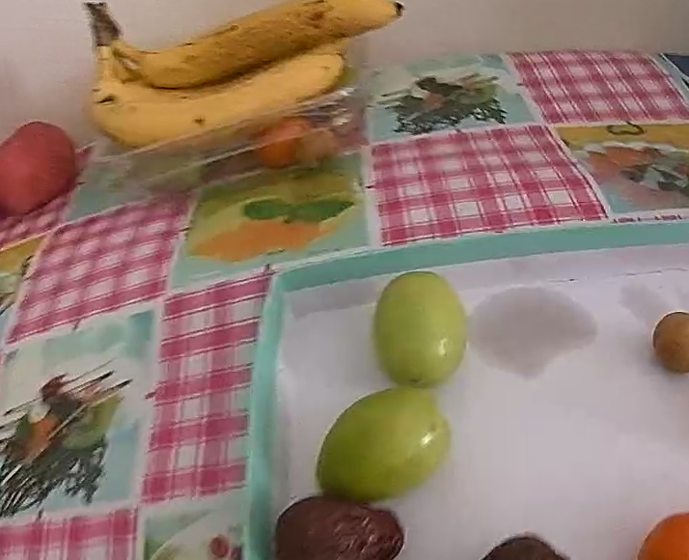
**Question:** Guess how far the point at <581, 538> is from the lens. Reply in plain English.
**Answer:** About 187 millimeters.

**Question:** distance from camera to the point at <558, 68>? Reply in plain English.
**Answer:** 442 millimeters or so.

**Question:** How do the point at <308, 545> and the point at <461, 42> compare, which is closer to the camera? Reply in plain English.
**Answer:** The point at <308, 545>.

**Question:** What distance separates the point at <465, 103> from the camera? Reply in plain English.
**Answer:** The depth is 425 millimeters.

**Question:** Checking: how far is the point at <67, 281> from my camera right now? Reply in plain English.
**Answer:** Approximately 364 millimeters.

